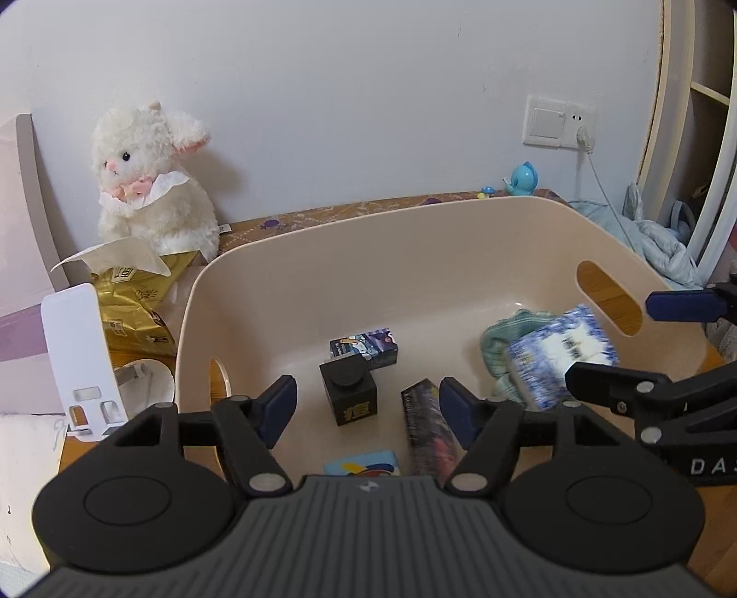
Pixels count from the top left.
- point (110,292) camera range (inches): 10.5
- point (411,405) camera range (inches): 9.0
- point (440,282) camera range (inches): 11.1
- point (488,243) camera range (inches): 10.8
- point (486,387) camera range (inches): 10.3
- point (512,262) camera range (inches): 11.5
